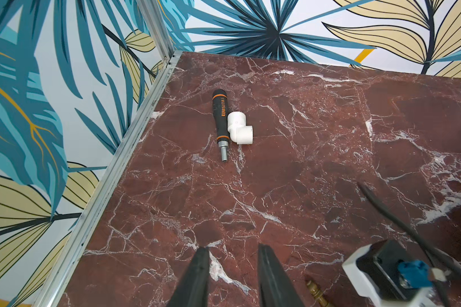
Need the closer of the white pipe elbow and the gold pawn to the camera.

Looks like the gold pawn.

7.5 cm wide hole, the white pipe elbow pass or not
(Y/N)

Y

